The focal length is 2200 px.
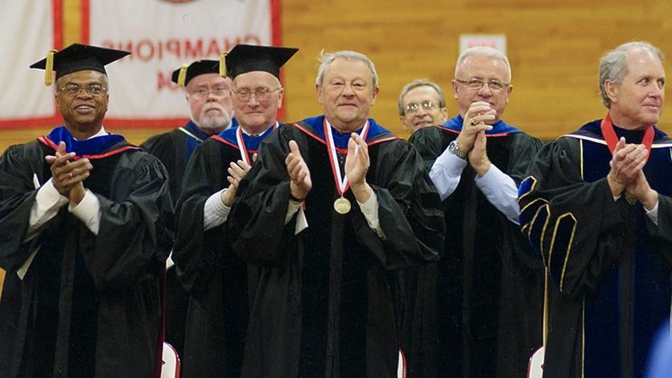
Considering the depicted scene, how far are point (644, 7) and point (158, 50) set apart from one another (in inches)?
174

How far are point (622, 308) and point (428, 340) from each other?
2.35 meters

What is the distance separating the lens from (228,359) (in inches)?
440

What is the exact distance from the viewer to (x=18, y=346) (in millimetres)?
10312

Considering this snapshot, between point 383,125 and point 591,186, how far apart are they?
10731mm

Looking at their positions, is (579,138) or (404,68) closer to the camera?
(579,138)

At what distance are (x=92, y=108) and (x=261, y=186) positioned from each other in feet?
3.46

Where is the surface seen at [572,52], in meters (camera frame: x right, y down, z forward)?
(2.15, -1.24, 19.95)

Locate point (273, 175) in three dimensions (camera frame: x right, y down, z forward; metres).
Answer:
(-0.29, -0.06, 10.16)

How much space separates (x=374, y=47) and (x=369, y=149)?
9.95 m

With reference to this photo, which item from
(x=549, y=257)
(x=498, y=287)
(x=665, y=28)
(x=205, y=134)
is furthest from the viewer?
(x=665, y=28)

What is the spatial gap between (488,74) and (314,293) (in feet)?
6.15

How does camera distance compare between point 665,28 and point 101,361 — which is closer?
point 101,361

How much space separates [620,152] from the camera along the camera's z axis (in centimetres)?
898

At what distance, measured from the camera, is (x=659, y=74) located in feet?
31.5

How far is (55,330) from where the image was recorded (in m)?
10.4

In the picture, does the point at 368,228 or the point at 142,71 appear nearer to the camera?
the point at 368,228

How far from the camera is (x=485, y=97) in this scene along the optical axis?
37.0ft

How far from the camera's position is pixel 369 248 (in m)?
9.80

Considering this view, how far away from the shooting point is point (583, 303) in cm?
955

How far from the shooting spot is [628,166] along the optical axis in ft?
29.5

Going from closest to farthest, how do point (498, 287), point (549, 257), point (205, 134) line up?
point (549, 257)
point (498, 287)
point (205, 134)

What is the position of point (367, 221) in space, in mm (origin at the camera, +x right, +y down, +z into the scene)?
(140, 146, 9844)
